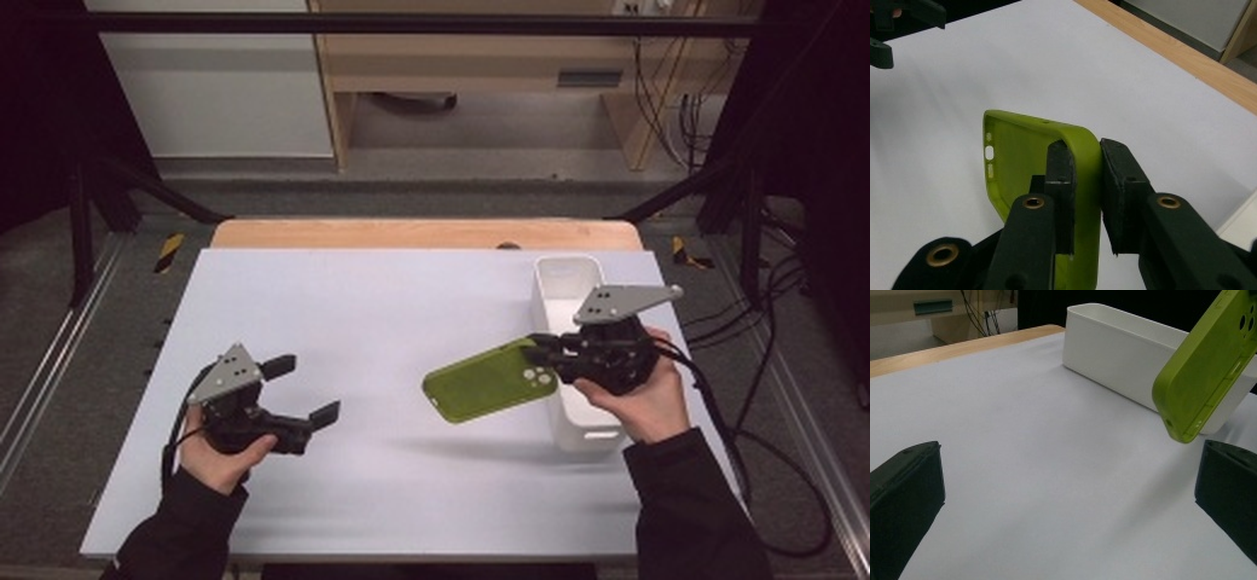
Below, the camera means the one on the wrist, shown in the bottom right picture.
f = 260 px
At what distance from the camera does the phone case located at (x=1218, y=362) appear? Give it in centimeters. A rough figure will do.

22

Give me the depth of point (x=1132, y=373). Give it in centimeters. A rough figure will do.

39

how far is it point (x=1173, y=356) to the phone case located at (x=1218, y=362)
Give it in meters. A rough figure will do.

0.05

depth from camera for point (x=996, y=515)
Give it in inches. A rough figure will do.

9

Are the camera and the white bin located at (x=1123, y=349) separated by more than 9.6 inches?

Yes.

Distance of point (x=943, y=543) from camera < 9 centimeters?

No.

